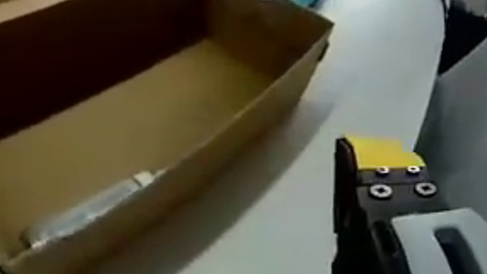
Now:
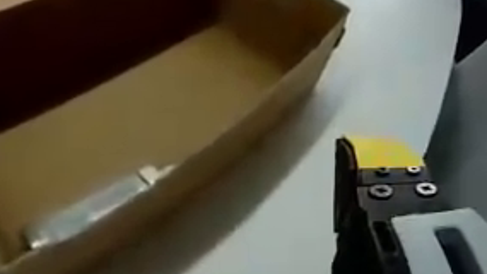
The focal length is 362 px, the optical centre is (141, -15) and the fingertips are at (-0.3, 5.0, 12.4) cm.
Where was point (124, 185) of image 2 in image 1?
[120, 189]
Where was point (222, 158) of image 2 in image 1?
[212, 165]
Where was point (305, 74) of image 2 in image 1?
[290, 86]
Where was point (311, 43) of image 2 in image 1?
[296, 57]
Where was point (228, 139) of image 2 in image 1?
[218, 142]
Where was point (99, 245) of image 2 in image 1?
[95, 246]
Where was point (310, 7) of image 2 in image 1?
[295, 22]
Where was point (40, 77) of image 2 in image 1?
[39, 87]
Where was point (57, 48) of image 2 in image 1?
[55, 59]
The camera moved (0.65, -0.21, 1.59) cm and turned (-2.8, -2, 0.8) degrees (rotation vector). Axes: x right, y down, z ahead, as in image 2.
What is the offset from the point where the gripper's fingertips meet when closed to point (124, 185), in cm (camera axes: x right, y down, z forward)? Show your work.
Same point in image 1: (120, 189)
Lens distortion: too large to triangulate
Depth by eye ≈ 19.1 cm
Right of the camera ≈ -1.0 cm
Down from the camera ≈ 11.9 cm
Offset = (right, down, depth) - fingertips = (-1.0, 11.9, 19.1) - (-0.3, 5.0, 12.4) = (-0.7, 6.9, 6.7) cm
Would closing now pinch that exact spot? no
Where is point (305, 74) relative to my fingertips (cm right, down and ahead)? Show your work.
Same point in image 1: (290, 86)
Lens distortion: too large to triangulate
Depth by eye ≈ 22.7 cm
Right of the camera ≈ 11.3 cm
Down from the camera ≈ 6.2 cm
Offset = (right, down, depth) - fingertips = (11.3, 6.2, 22.7) - (-0.3, 5.0, 12.4) = (11.6, 1.2, 10.3) cm
Would closing now pinch that exact spot? no
